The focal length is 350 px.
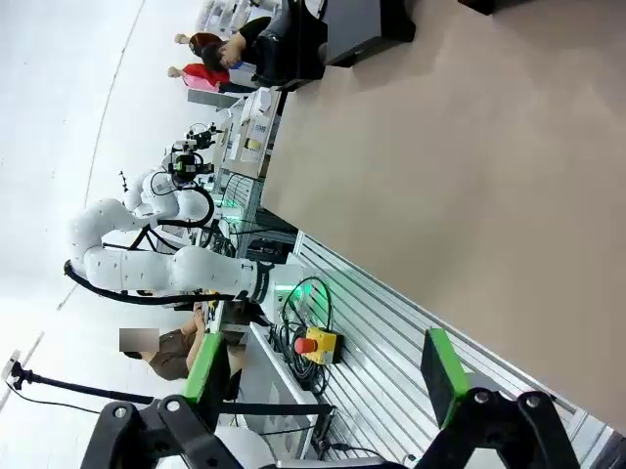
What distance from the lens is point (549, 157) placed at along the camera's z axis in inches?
10.85

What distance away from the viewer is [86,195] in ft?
14.215

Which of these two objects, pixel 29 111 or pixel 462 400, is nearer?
pixel 462 400

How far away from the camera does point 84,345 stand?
10.933 ft

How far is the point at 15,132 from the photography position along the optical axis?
3667 mm

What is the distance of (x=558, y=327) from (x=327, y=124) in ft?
2.166

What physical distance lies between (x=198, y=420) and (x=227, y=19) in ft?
19.573

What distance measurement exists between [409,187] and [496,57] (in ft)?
0.696

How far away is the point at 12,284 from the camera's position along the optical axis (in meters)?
3.956

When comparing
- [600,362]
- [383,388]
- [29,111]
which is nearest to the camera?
[600,362]

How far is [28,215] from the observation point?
3987 mm

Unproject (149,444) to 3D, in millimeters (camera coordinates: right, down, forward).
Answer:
(-54, 66, 94)

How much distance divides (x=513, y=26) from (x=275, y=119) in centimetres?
178.6

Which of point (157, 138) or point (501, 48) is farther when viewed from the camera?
point (157, 138)

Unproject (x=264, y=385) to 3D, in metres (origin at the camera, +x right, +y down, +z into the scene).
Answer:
(-0.156, 0.456, 1.058)

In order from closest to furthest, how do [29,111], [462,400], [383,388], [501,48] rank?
[462,400], [501,48], [383,388], [29,111]

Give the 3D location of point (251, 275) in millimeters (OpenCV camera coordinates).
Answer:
(-178, 96, 1009)

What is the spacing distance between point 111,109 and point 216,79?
1.629 m

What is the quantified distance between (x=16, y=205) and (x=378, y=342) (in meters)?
5.551

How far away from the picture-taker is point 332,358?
0.799 meters

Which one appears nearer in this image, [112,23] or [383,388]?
[383,388]

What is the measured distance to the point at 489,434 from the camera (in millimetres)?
93

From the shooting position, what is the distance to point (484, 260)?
33.4cm
